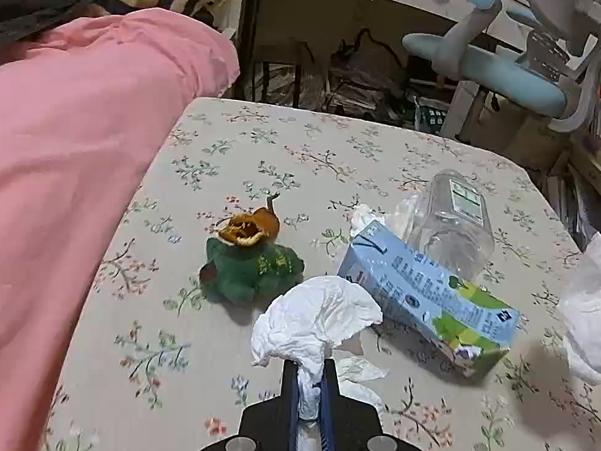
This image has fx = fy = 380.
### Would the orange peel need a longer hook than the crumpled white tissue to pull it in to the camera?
Yes.

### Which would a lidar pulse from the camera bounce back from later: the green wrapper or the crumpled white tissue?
The green wrapper.

